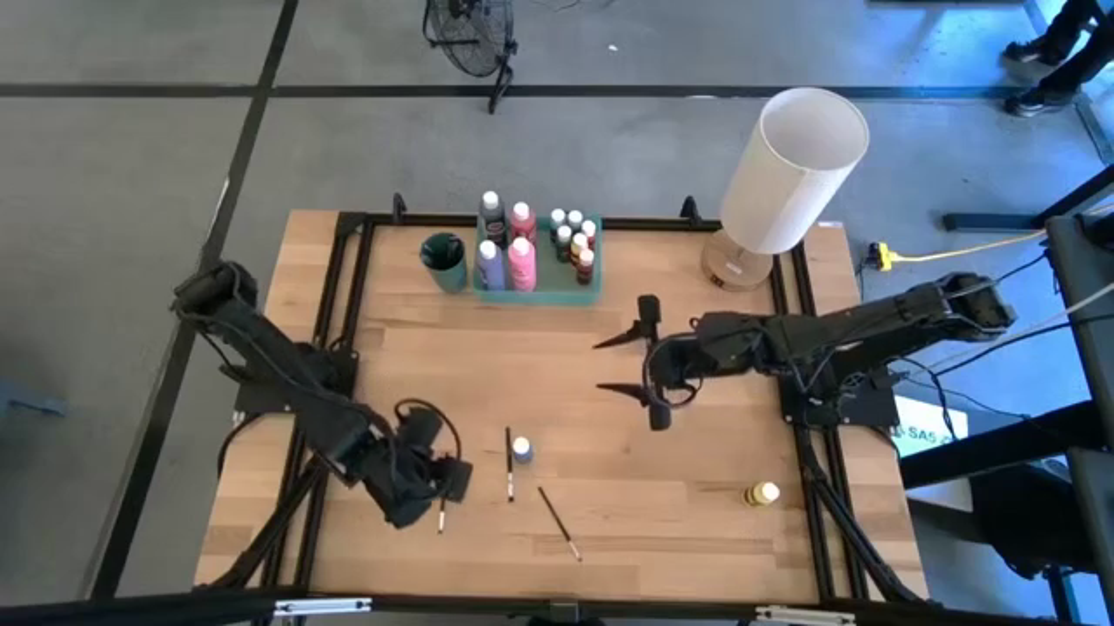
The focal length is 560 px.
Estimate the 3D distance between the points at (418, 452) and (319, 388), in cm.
18.3
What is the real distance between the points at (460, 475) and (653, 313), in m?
0.345
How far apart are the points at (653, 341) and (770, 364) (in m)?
0.158
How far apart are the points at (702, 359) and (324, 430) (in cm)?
48.4
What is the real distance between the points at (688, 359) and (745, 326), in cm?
10.4
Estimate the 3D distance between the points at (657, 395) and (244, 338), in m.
0.530
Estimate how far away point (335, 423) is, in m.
0.655
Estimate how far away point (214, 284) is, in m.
0.686
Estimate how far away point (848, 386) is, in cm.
89.4
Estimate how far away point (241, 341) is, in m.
0.643
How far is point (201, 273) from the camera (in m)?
0.687
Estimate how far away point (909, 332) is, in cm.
78.1
